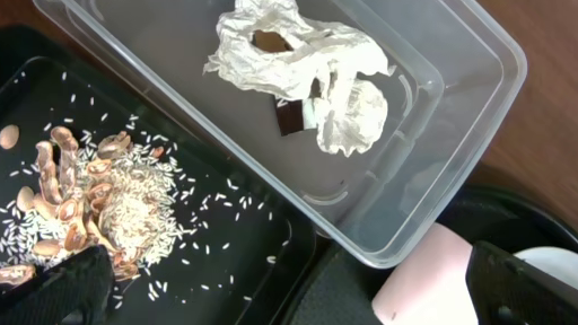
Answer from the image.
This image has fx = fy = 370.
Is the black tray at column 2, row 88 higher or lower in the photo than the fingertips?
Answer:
higher
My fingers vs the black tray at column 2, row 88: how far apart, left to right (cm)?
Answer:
left 21.7
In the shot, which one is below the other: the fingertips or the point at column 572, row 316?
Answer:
the point at column 572, row 316
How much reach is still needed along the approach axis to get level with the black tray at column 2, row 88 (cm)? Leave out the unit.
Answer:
18.8
